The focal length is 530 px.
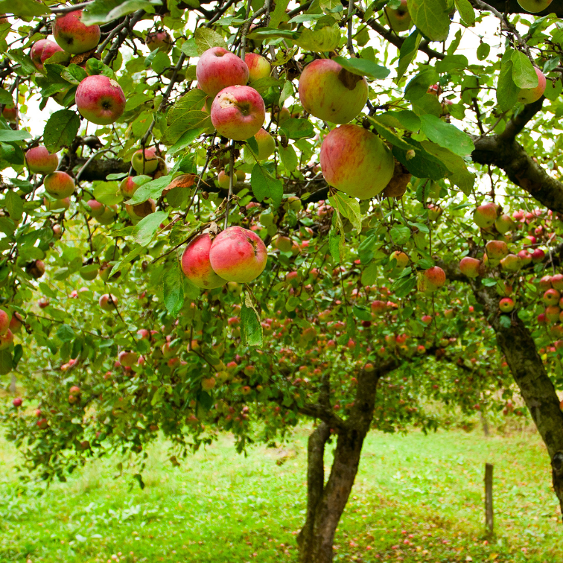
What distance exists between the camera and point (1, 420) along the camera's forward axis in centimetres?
694

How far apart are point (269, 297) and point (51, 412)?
351 cm

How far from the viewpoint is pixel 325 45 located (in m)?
0.80

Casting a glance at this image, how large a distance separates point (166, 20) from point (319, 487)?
6.05 m

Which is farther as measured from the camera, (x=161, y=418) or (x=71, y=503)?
(x=71, y=503)

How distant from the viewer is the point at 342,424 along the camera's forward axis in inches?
244

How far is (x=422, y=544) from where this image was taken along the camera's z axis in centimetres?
806

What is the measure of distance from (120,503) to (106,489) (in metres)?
0.96

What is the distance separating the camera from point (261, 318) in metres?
4.30

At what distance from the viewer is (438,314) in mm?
4547

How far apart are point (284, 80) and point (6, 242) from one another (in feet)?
3.56

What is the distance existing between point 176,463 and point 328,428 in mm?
1871

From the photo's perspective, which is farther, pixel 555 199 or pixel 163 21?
pixel 555 199

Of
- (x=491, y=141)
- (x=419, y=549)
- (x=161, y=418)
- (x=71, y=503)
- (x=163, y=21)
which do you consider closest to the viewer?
(x=163, y=21)

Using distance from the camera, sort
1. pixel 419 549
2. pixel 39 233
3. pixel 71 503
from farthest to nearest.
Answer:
pixel 71 503
pixel 419 549
pixel 39 233

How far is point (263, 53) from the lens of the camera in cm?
131

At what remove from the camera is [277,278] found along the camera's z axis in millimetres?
3626

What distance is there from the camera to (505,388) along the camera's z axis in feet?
23.7

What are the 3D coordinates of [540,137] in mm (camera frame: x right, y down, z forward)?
(1998, -1112, 4031)

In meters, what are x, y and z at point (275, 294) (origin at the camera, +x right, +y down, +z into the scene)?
(-0.04, 0.08, 3.36)

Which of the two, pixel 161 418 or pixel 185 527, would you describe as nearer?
pixel 161 418

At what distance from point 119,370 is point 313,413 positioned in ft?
7.02

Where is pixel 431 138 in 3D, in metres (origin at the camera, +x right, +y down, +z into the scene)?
(0.20, -0.19, 0.71)
